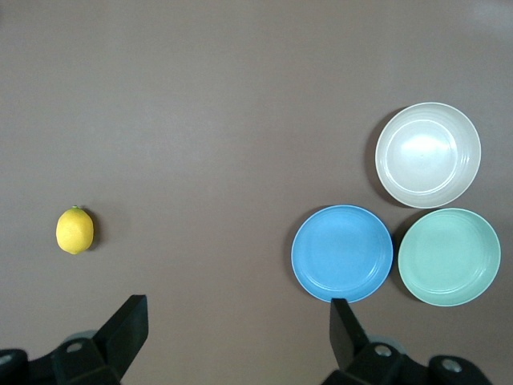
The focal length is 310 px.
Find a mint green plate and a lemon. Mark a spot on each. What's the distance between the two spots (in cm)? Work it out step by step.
Mint green plate: at (450, 250), depth ≈ 60.9 cm
Lemon: at (74, 233), depth ≈ 57.5 cm
Offset across the image ≈ 72.3 cm
Depth offset = 60.9 - 57.5 = 3.4 cm
Total distance = √(offset across the image² + depth offset²) = √(72.3² + 3.4²) = 72.4 cm
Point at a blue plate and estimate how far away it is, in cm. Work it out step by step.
Position in the image: (342, 252)
Edge pixels: (292, 253), (392, 253)
Span in pixels = 392 - 292 = 100 px
Real span ≈ 19.4 cm
Depth = focal length × real span / span in pixels = 310 × 19.4 / 100 = 60.1 cm
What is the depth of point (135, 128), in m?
0.60
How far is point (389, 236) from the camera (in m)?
0.62
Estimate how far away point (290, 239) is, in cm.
62.5
